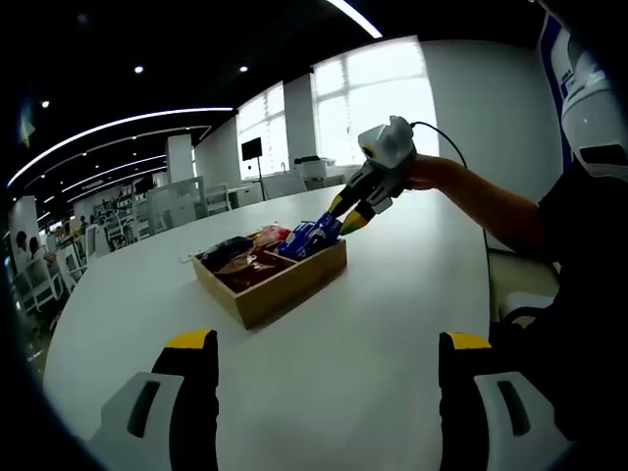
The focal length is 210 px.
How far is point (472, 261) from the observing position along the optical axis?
0.996 ft

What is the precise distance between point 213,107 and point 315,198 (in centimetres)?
376.4

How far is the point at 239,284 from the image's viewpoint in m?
0.24

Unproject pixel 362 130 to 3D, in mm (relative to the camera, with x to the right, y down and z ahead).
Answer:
(488, -1408, 2374)

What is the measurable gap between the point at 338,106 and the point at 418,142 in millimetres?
1240

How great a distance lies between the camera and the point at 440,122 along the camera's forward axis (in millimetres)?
1716

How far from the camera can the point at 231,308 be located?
0.730ft

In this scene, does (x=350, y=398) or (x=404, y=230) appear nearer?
(x=350, y=398)

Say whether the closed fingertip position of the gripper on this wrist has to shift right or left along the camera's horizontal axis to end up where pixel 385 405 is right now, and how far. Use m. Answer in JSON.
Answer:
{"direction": "right", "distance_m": 0.049}

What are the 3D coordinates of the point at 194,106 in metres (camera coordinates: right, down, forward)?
(-2.501, -2.541, 2.745)

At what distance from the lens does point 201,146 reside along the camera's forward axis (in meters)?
5.25

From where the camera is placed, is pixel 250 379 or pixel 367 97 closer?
pixel 250 379

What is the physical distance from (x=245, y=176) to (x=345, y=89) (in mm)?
2845

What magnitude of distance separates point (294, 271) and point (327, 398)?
0.536 feet

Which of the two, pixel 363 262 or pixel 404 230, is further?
pixel 404 230

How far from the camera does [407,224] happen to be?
549 mm

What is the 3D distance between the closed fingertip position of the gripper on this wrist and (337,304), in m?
0.13

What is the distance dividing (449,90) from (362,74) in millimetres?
1166

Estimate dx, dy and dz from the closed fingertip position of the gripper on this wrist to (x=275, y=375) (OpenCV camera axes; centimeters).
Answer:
(-4.3, 7.4, 2.9)

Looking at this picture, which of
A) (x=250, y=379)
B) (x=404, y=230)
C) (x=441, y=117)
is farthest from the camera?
(x=441, y=117)

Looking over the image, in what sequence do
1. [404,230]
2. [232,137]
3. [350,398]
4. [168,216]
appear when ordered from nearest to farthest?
1. [350,398]
2. [404,230]
3. [168,216]
4. [232,137]

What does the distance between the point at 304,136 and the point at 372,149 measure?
9.961ft

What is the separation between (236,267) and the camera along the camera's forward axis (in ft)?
0.81

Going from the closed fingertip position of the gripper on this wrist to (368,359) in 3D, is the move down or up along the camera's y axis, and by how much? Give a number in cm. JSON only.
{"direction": "down", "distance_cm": 6.2}

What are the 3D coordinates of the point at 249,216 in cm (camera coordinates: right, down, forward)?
(-32.5, -9.7, 84.7)

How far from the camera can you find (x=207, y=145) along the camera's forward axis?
16.313 ft

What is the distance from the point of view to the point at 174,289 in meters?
0.30
